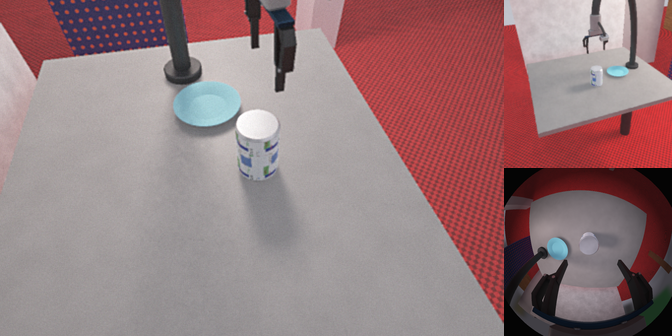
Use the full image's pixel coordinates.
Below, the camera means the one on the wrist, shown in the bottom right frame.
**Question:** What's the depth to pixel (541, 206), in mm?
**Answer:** Roughly 202 millimeters.

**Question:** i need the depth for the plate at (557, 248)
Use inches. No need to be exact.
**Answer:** Roughly 13 inches.

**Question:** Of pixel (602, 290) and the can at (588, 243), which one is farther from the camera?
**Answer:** Pixel (602, 290).

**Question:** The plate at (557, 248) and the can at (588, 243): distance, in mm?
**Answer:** Roughly 223 millimeters.

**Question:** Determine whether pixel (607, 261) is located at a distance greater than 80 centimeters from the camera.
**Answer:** No.

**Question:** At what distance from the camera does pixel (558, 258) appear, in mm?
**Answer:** Roughly 343 millimeters.

